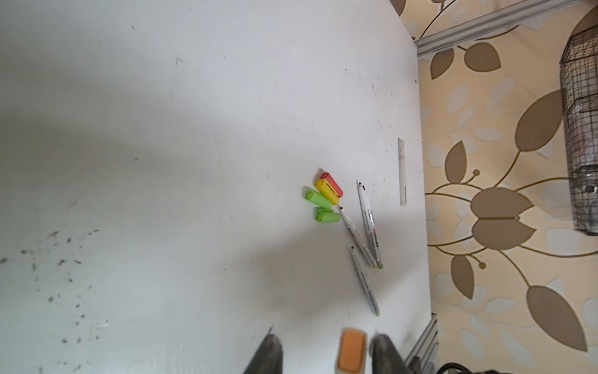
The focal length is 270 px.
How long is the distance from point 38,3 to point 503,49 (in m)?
0.873

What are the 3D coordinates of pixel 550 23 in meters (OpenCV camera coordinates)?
(0.610, -0.370, 0.600)

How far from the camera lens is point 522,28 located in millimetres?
636

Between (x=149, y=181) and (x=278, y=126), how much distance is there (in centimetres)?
13.1

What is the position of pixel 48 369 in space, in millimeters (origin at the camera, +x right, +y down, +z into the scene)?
(-118, 81, 140)

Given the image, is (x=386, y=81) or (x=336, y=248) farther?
(x=386, y=81)

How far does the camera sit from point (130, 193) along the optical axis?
0.567ft

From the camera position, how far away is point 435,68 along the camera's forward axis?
76.6 centimetres

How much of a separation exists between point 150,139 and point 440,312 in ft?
2.678

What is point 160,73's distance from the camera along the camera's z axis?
19.3cm

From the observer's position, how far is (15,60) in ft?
0.469

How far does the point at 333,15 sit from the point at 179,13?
24.6cm

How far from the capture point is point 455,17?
2.207 feet

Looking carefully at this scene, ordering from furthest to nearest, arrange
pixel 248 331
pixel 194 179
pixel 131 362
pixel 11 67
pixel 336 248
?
pixel 336 248
pixel 248 331
pixel 194 179
pixel 131 362
pixel 11 67

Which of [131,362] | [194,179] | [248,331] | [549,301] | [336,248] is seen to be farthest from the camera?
[549,301]

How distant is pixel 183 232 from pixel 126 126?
0.229 feet

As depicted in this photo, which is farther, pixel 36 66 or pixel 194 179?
pixel 194 179

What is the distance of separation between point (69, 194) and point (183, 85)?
3.72 inches

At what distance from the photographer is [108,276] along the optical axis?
161 mm

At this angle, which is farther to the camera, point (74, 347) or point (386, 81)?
point (386, 81)

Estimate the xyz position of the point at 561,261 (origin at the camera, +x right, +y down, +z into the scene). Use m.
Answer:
(0.613, 0.163, 0.559)

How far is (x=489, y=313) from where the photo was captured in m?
0.643

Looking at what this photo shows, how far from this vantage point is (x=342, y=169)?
1.211 feet
